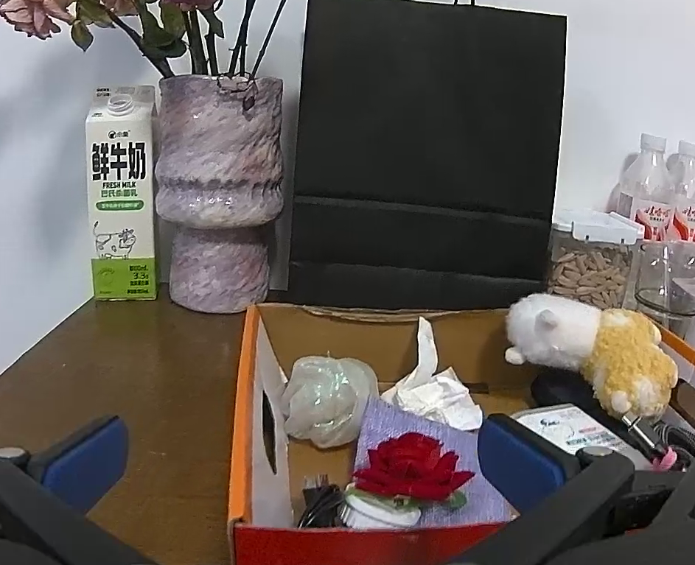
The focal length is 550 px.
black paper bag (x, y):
(427, 159)
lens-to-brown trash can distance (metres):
no brown trash can visible
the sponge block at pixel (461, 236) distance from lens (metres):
not visible
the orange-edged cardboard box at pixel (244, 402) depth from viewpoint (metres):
0.27
